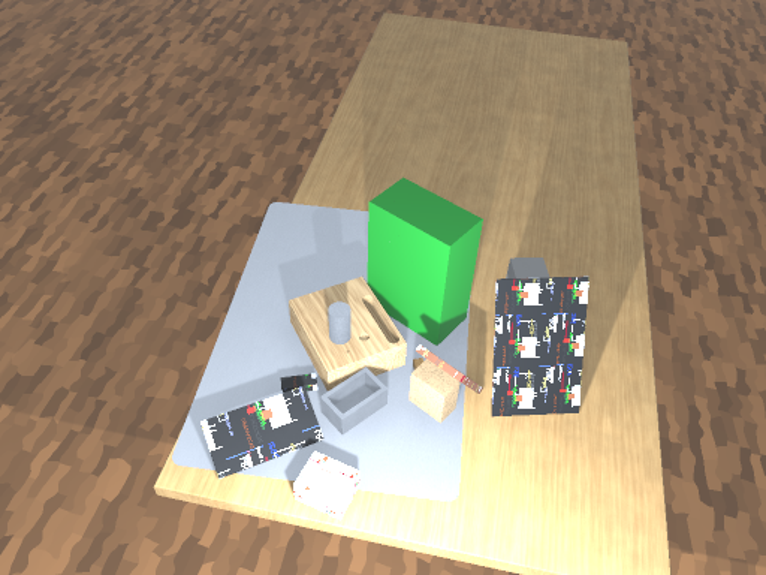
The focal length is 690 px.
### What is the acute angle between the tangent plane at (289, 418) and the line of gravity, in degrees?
66 deg

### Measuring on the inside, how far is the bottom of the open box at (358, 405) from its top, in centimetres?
4 cm

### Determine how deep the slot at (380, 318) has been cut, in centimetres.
2 cm

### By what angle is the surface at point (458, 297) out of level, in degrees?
90 deg

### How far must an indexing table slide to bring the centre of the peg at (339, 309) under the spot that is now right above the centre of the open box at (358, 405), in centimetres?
11 cm

